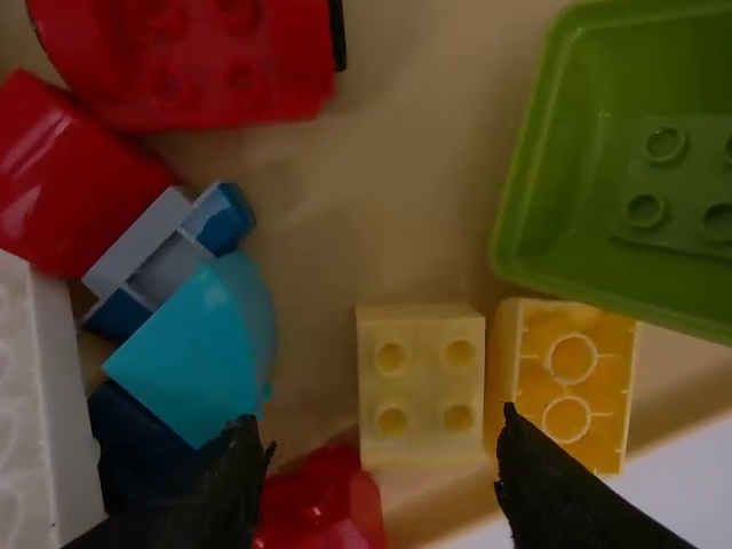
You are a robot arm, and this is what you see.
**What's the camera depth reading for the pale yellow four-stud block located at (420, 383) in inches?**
4.5 inches.

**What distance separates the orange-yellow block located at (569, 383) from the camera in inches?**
4.5 inches.

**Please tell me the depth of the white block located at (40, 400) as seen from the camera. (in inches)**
3.4 inches.

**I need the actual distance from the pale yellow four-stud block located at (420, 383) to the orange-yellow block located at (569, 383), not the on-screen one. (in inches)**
1.5 inches.

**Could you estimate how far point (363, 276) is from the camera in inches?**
5.0 inches.

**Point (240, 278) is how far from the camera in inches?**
4.2 inches.

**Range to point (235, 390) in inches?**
3.9 inches.

